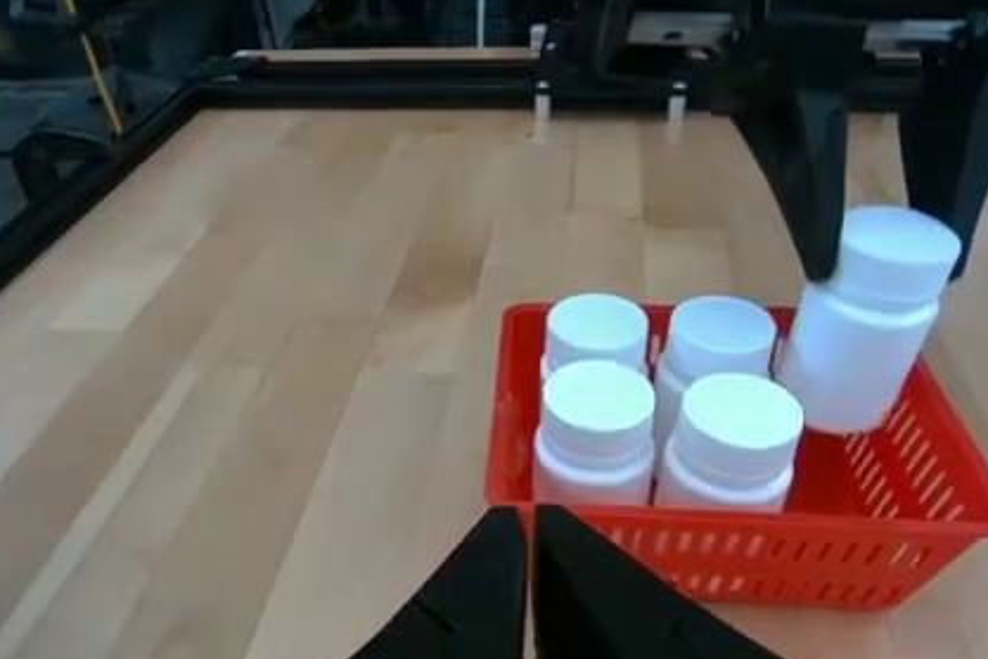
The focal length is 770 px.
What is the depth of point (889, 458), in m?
0.273
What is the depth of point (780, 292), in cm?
39.8
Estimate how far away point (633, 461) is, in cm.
23.2
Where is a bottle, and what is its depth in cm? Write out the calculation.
Pixel: (865, 316)
Edges: (811, 428), (914, 211)
Size in pixels = √((914 − 811)² + (428 − 211)²) = 240 px
True size ≈ 7.5 cm
Distance from the camera = focal length × true size ÷ size in pixels = 770 × 7.5 ÷ 240 = 24.1 cm
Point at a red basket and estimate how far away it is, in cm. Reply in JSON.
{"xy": [896, 496], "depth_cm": 26.4}
